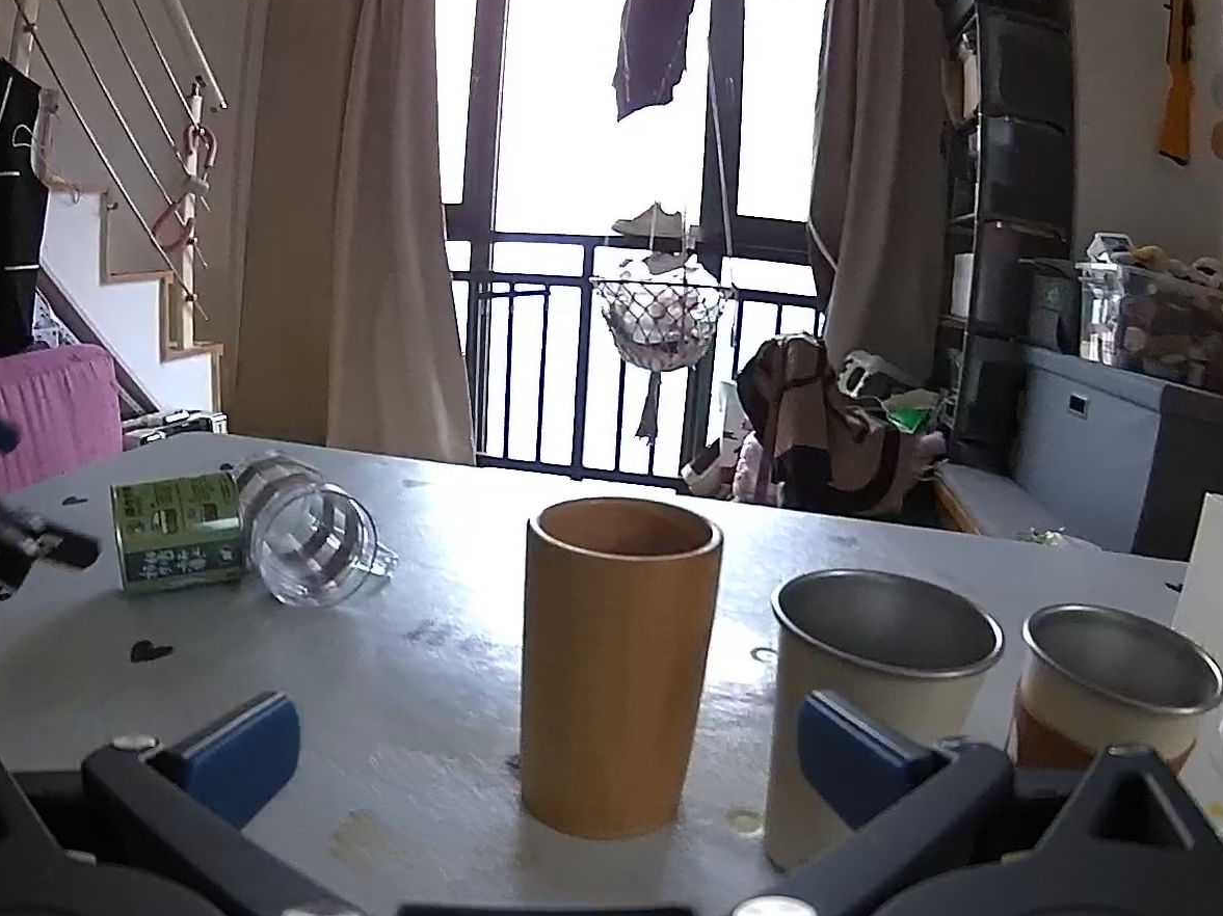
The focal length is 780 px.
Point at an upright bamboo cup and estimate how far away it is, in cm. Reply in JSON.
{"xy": [616, 671], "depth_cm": 25.4}
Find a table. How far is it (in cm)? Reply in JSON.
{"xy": [433, 536], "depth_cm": 58.3}
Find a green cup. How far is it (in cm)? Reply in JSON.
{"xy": [181, 531], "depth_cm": 42.7}
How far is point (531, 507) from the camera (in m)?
0.66
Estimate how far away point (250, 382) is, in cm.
283.2
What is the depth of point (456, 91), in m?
2.55
